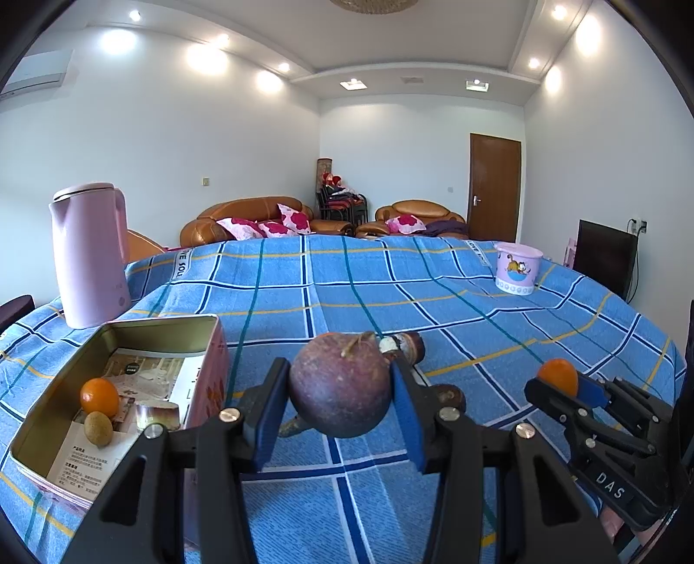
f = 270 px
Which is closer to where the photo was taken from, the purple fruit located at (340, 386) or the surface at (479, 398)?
The purple fruit located at (340, 386)
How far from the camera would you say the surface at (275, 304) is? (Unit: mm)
367 millimeters
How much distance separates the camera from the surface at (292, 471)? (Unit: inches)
5.3 inches
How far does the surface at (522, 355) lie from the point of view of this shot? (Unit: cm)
23.6 centimeters
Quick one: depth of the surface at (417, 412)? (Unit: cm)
7.8 centimeters
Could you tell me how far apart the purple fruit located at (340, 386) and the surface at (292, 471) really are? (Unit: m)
0.090 meters
